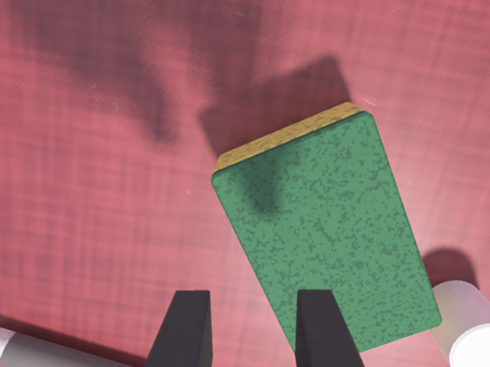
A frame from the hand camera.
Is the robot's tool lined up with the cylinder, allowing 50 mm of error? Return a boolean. false
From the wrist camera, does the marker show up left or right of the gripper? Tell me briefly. Pretty sure it's left.
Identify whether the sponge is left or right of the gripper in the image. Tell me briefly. Right!
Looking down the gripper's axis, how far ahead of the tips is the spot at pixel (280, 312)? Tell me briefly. Still 45 mm.
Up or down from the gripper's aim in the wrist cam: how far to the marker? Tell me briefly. A correction of 71 mm down.
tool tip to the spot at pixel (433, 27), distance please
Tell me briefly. roughly 136 mm
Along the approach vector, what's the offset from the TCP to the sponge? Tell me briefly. 45 mm along the approach axis.
